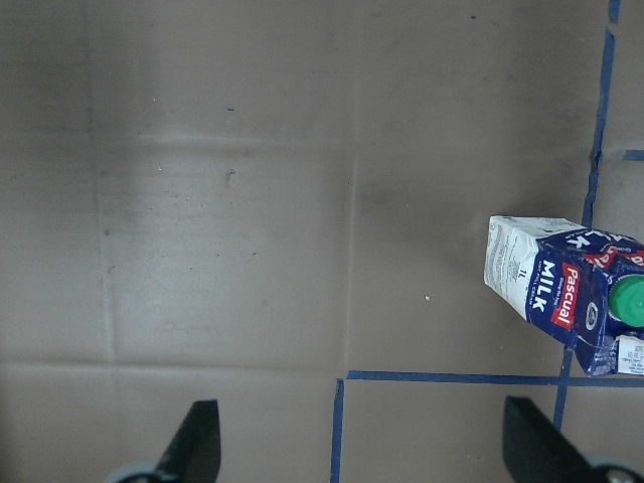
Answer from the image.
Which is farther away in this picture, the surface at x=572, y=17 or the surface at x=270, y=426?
the surface at x=270, y=426

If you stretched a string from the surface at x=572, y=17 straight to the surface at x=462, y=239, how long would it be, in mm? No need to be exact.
around 229 millimeters

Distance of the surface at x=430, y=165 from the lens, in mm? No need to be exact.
around 456 millimeters

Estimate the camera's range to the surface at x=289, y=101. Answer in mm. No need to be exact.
around 445 millimeters

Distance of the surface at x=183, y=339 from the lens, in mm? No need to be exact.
around 493 millimeters

